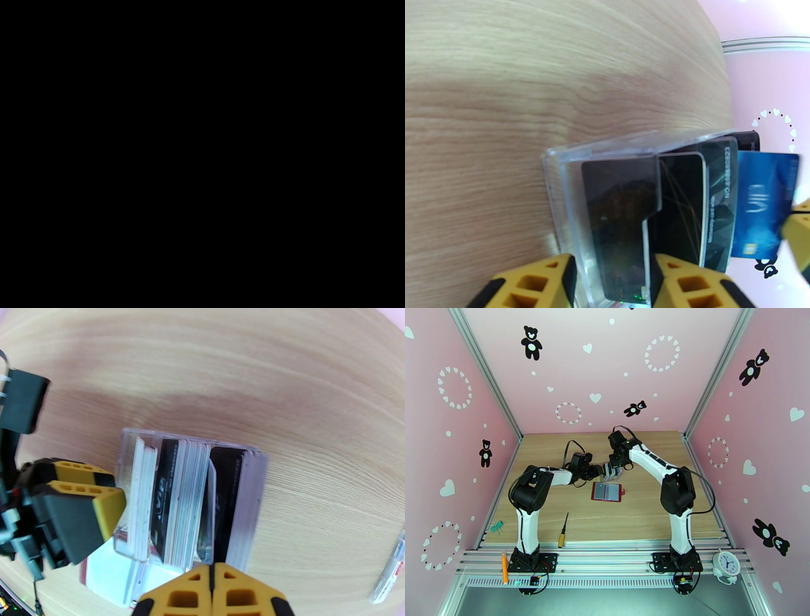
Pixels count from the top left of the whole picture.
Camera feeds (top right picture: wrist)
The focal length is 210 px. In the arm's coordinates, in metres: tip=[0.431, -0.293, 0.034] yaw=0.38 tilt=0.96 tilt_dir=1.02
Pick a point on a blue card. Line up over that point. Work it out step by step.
Blue card: pixel (764, 203)
Going straight down, the gripper lands at: (615, 262)
Offset right in the picture ≈ 0.070 m
Offset up in the picture ≈ 0.021 m
Picture right, in the arm's axes = (cos(yaw), sin(yaw)) = (cos(0.38), sin(0.38)) = (0.929, 0.371)
Picture up, in the arm's axes = (-sin(yaw), cos(yaw)) = (-0.371, 0.929)
Move = offset right × picture right + offset up × picture up = 0.070 × (0.929, 0.371) + 0.021 × (-0.371, 0.929) = (0.057, 0.045) m
New position = tip + move = (0.431, -0.293) + (0.057, 0.045) = (0.488, -0.248) m
Distance to move = √(0.057² + 0.045²) = 0.073 m
Lined up to begin with (within 0.02 m)? 0.073 ≥ 0.02, so no
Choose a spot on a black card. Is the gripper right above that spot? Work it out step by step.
Black card: pixel (717, 203)
Going straight down, the gripper lands at: (615, 262)
Offset right in the picture ≈ 0.042 m
Offset up in the picture ≈ 0.024 m
Picture right, in the arm's axes = (cos(yaw), sin(yaw)) = (cos(0.38), sin(0.38)) = (0.929, 0.371)
Picture up, in the arm's axes = (-sin(yaw), cos(yaw)) = (-0.371, 0.929)
Move = offset right × picture right + offset up × picture up = 0.042 × (0.929, 0.371) + 0.024 × (-0.371, 0.929) = (0.030, 0.038) m
New position = tip + move = (0.431, -0.293) + (0.030, 0.038) = (0.461, -0.255) m
Distance to move = √(0.030² + 0.038²) = 0.048 m
Lined up (within 0.02 m)? 0.048 ≥ 0.02, so no
